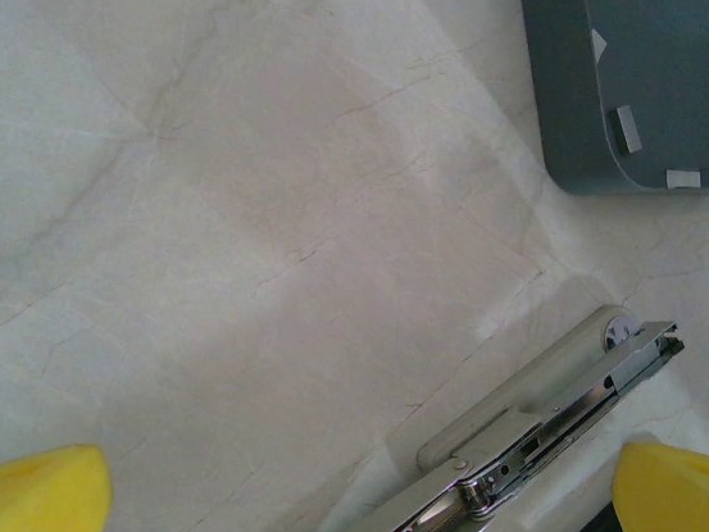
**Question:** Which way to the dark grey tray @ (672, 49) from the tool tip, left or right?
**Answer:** right

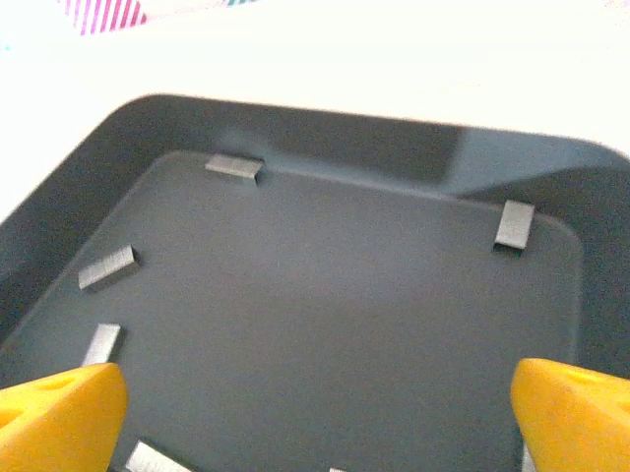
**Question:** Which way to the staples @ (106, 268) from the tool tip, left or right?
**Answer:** left

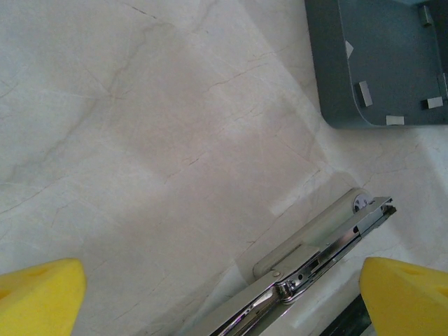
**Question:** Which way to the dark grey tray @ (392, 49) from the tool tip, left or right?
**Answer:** right

